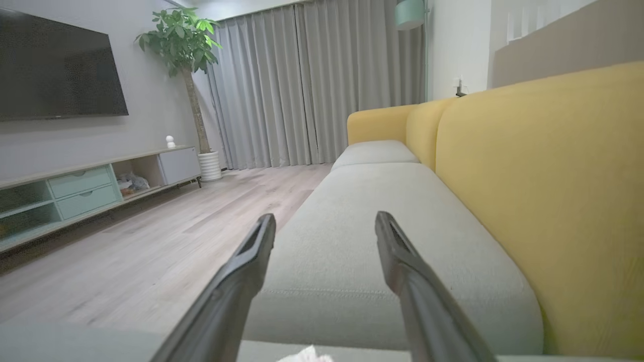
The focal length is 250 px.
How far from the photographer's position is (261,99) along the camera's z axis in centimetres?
349.8

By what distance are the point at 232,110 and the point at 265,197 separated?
2.055 meters

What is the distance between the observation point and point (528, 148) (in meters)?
0.485

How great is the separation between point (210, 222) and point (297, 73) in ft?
8.073

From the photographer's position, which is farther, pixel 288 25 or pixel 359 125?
pixel 288 25

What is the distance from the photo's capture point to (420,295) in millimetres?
69

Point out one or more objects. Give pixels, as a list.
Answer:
- blurred white scrap [304, 356]

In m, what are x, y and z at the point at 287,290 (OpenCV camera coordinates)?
(-0.067, 0.171, 0.474)

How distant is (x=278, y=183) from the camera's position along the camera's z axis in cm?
268.7

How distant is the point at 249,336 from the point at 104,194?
6.820ft

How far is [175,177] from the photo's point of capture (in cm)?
250.9

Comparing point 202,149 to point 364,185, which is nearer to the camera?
point 364,185

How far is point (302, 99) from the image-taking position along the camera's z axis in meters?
3.399

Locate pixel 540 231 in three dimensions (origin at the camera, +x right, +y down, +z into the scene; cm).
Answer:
(39.8, 5.4, 44.2)

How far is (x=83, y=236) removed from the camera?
1.771 metres

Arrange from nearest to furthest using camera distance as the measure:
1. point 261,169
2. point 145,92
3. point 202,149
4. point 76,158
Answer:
point 76,158, point 145,92, point 202,149, point 261,169

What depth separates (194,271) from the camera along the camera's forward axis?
118.5 centimetres

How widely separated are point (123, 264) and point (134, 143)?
167.6 cm
